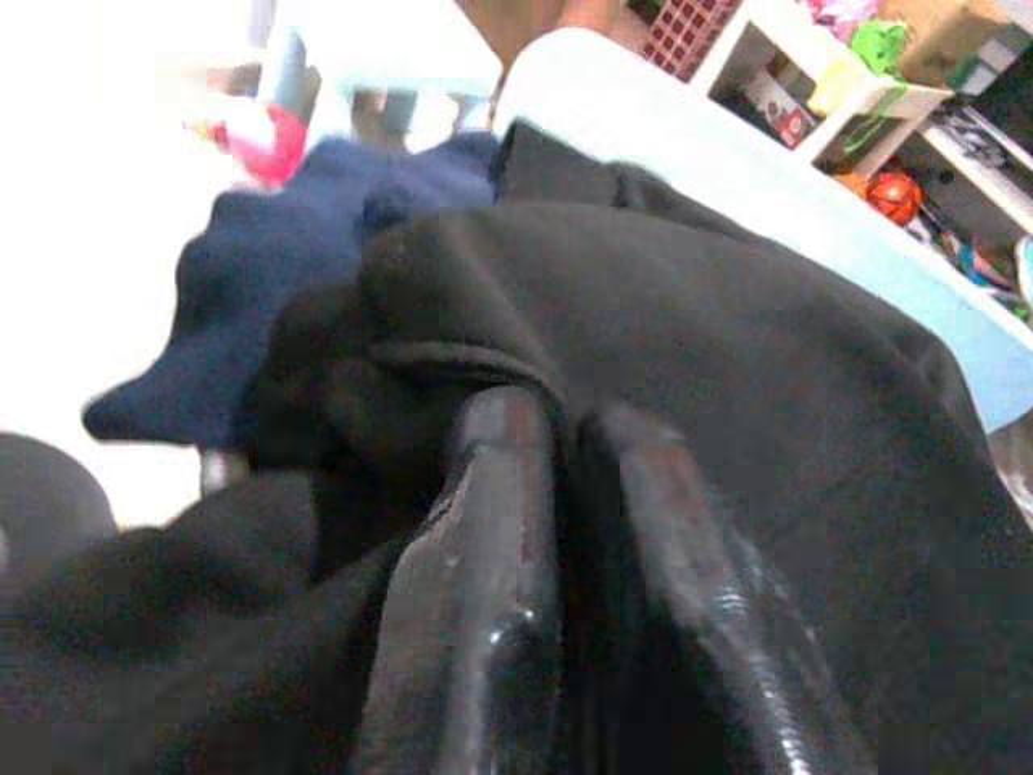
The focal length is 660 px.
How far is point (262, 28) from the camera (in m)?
1.12
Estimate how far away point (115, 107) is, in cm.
107.9
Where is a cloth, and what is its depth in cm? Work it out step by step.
Location: (267, 249)
Edge pixels: (110, 438), (399, 156)
Span in the image = √((399 - 110)² + (438 - 156)²) = 404 px
True span ≈ 15.2 cm
Depth = focal length × true span / span in the image = 660 × 15.2 / 404 = 24.8 cm
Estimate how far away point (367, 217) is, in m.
0.23
